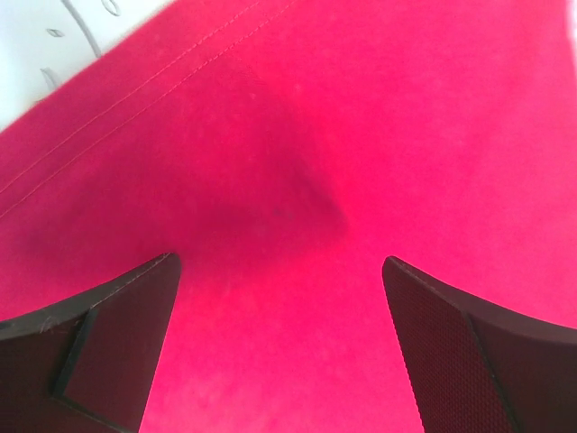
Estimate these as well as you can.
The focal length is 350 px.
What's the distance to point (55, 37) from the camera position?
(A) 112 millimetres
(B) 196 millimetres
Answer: A
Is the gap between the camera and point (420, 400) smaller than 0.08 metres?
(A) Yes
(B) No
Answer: B
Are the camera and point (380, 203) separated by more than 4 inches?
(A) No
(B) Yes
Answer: B
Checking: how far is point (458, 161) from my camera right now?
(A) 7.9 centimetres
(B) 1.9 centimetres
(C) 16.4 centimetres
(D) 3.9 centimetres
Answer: C
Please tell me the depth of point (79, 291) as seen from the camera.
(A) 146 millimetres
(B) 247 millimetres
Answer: A
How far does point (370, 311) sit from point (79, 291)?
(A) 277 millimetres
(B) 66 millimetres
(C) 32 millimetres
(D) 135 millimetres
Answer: D
